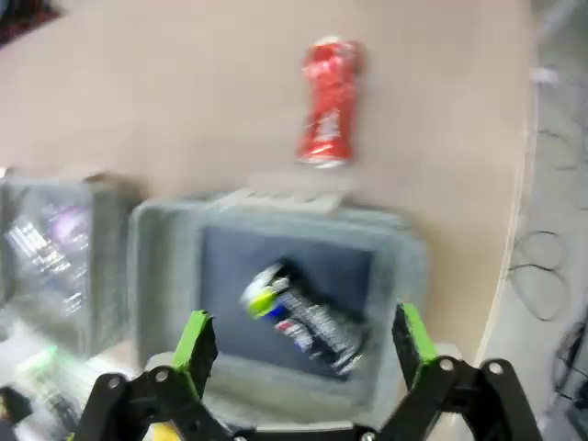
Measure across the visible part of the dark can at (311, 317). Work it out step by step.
True span: about 13.1 cm
Endpoints: (255, 278), (361, 353)
Span in the image = sqrt((361 - 255)^2 + (353 - 278)^2) = 130 px
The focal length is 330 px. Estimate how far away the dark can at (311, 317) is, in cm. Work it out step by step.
Distance from the camera = focal length * true span / span in the image = 330 * 13.1 / 130 = 33.3 cm
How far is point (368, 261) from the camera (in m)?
0.336
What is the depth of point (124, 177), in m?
0.420
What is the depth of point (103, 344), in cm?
34.5
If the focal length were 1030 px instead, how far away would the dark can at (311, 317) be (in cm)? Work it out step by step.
Distance from the camera = focal length * true span / span in the image = 1030 * 13.1 / 130 = 103.8 cm
